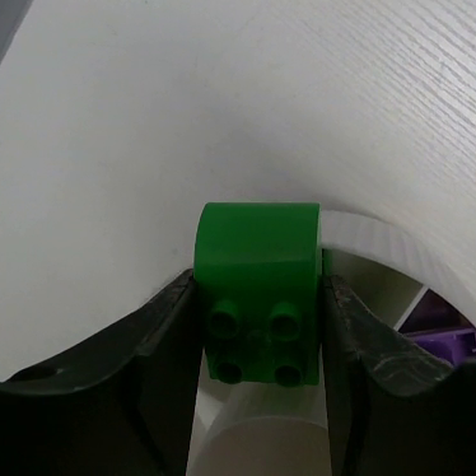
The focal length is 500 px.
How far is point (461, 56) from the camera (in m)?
0.220
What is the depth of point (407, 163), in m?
0.233
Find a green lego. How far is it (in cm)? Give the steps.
Position in the image: (259, 253)
Endpoints: (257, 204), (257, 381)
Size in pixels = 381 − 204 = 177 px
Physical size ≈ 5.0 cm
Depth = focal length × physical size ÷ size in pixels = 500 × 5.0 ÷ 177 = 14.1 cm
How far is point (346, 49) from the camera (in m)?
0.229
